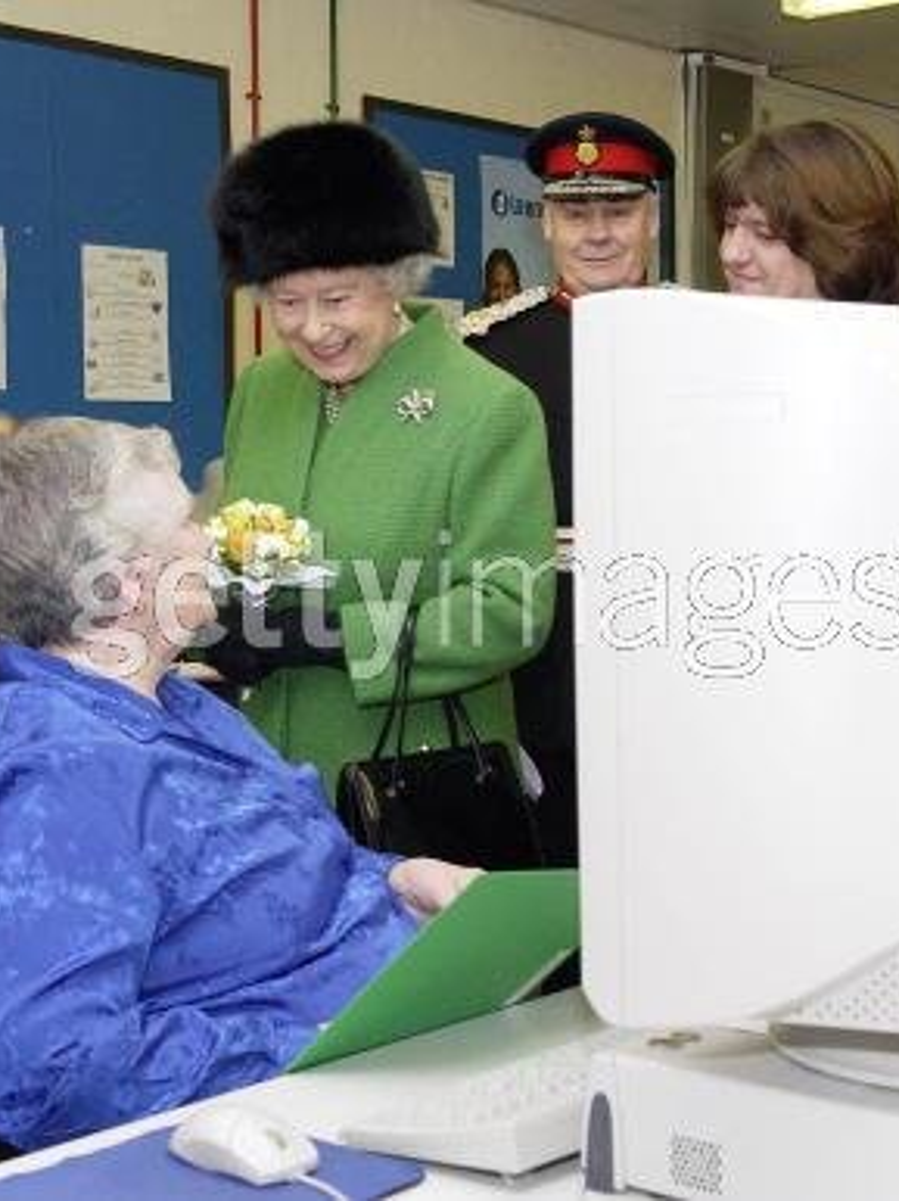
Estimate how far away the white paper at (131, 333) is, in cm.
462.9
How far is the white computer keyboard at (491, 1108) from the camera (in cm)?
118.3
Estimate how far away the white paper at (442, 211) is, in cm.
549.2
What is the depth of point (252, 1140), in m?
1.150
